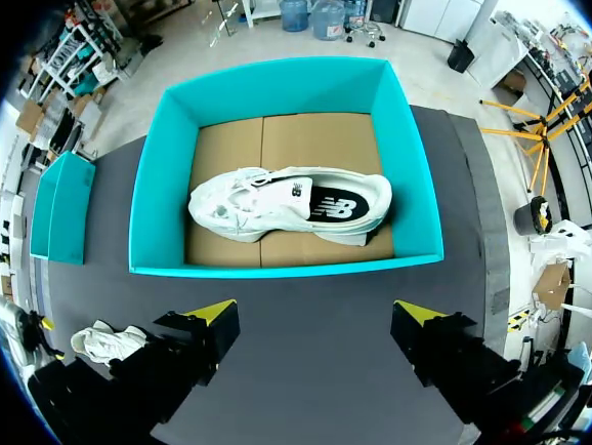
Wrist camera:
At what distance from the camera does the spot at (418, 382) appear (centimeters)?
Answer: 26.6 centimeters, roughly.
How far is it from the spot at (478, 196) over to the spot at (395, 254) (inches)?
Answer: Roughly 9.6 inches.
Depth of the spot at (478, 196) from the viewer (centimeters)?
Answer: The spot at (478, 196) sits about 32.2 centimeters away.
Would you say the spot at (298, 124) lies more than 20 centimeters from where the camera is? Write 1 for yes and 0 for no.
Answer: 1
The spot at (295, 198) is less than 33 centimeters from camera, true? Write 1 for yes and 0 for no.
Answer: 1
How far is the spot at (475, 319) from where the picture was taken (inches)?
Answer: The depth is 10.9 inches.
